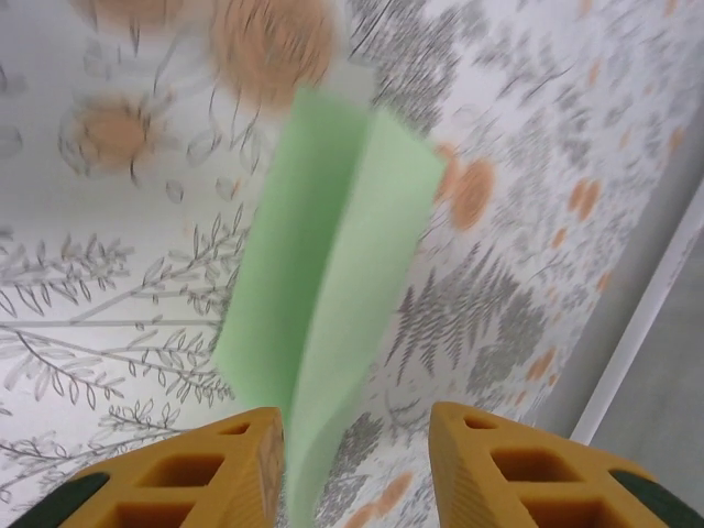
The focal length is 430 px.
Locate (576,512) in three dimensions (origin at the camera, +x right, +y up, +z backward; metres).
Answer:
(0.032, -0.034, -0.059)

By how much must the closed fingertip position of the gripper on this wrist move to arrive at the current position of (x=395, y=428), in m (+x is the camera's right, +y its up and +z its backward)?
(0.030, -0.075, -0.195)

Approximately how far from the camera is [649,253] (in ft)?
2.05

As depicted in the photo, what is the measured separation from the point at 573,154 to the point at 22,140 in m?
0.34

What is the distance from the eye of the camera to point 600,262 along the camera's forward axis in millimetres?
518

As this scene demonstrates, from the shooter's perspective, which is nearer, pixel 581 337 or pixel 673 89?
pixel 673 89

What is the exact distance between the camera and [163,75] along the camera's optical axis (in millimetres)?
107

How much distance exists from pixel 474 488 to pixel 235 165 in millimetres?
107

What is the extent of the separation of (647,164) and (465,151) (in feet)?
1.33

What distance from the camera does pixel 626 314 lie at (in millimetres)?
641

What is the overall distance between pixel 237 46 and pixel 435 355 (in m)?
0.23

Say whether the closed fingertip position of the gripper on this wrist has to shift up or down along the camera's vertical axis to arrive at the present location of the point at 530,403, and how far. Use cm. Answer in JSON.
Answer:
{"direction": "down", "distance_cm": 14.4}

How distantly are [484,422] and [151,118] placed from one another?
10.5 centimetres

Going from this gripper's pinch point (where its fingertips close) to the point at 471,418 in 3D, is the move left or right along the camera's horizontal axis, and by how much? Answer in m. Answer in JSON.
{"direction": "right", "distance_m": 0.022}

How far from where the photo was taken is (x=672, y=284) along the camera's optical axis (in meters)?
0.61

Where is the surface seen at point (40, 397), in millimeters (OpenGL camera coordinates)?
(-84, -36, -117)

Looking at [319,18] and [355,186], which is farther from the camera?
[355,186]

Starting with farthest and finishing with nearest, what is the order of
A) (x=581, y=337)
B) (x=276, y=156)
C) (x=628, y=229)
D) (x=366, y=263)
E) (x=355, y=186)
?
(x=581, y=337), (x=628, y=229), (x=366, y=263), (x=355, y=186), (x=276, y=156)

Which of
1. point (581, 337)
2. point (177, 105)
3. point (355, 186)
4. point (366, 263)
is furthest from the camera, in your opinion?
point (581, 337)

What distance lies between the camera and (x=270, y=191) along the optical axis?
5.65 inches

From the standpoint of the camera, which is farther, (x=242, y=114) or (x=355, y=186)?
(x=355, y=186)

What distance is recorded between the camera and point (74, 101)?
0.317 ft

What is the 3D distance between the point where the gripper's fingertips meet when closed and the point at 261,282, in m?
0.08

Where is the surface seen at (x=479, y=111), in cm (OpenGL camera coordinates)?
(6.4, 7.4, -21.1)

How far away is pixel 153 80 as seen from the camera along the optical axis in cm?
10.6

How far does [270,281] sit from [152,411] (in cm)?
5.9

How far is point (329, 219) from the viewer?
167 mm
